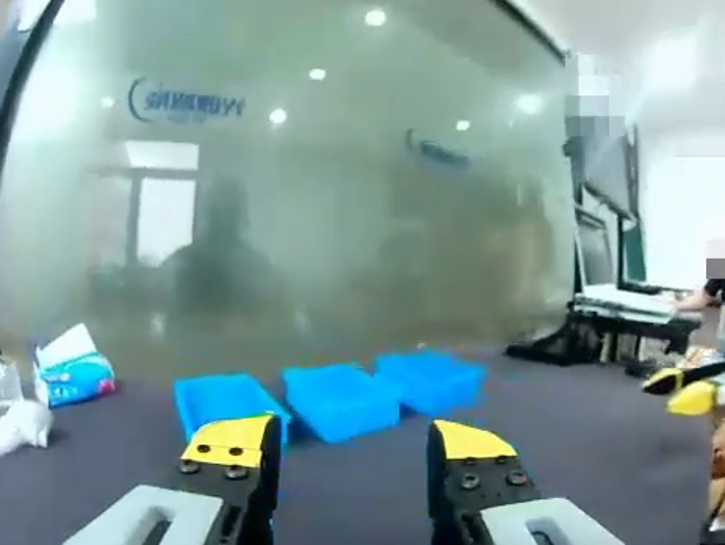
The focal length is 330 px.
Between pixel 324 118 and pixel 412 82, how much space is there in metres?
0.309

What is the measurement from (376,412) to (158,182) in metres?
0.523

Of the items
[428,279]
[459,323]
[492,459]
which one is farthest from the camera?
[459,323]

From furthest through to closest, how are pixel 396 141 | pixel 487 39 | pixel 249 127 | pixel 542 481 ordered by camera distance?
pixel 487 39 → pixel 396 141 → pixel 249 127 → pixel 542 481

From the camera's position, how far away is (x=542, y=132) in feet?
3.822

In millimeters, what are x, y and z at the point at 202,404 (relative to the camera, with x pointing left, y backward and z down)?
(215, -386, 177)

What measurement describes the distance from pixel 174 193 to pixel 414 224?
1.783ft

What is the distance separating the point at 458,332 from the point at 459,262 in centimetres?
19.8

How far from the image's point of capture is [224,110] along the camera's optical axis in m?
0.554

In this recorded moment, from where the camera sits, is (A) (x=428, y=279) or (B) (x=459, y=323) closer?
(A) (x=428, y=279)

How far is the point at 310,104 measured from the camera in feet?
2.127

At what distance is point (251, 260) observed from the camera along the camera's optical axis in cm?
60.3

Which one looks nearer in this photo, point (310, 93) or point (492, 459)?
point (492, 459)

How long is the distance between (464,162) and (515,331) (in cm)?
60.0

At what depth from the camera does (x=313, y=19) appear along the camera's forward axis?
2.075 ft

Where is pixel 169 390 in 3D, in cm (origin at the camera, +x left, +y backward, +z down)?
(33.0, -47.5, 20.1)

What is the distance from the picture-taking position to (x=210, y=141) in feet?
1.791

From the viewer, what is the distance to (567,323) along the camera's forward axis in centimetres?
69.7

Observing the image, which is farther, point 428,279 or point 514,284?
point 514,284

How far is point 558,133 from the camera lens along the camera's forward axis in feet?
4.126

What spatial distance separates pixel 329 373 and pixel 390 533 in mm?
325

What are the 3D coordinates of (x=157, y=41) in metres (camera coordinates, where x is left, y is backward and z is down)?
(0.415, -0.456, -0.474)

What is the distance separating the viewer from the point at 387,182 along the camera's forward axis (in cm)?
75.7
